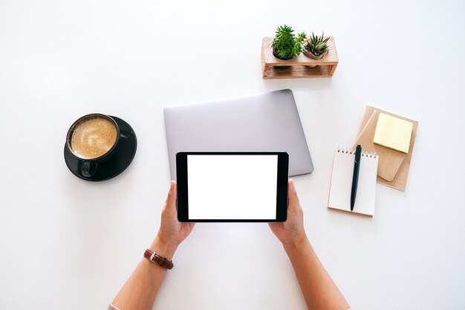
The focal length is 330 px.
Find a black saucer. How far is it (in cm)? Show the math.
Pixel: (112, 162)
Endpoints: (76, 175), (137, 139)
Apparent size = sqrt((137 - 76)^2 + (175 - 139)^2) = 71 px
Actual size: about 14.9 cm
Depth = focal length * actual size / apparent size = 330 * 14.9 / 71 = 69.3 cm
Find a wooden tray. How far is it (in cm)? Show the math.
Pixel: (297, 63)
Endpoints: (261, 63), (336, 64)
Apparent size = sqrt((336 - 261)^2 + (64 - 63)^2) = 75 px
Actual size: about 16.8 cm
Depth = focal length * actual size / apparent size = 330 * 16.8 / 75 = 73.9 cm
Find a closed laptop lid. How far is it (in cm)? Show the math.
Pixel: (240, 128)
Endpoints: (166, 125), (302, 131)
Apparent size = sqrt((302 - 166)^2 + (131 - 125)^2) = 136 px
Actual size: about 29.6 cm
Depth = focal length * actual size / apparent size = 330 * 29.6 / 136 = 71.8 cm
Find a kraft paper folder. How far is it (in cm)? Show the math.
Pixel: (386, 155)
Endpoints: (365, 106), (405, 189)
Apparent size = sqrt((405 - 365)^2 + (189 - 106)^2) = 92 px
Actual size: about 19.7 cm
Depth = focal length * actual size / apparent size = 330 * 19.7 / 92 = 70.7 cm
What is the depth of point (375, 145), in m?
0.720
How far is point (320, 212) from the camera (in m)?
0.690
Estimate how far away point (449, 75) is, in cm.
77.1
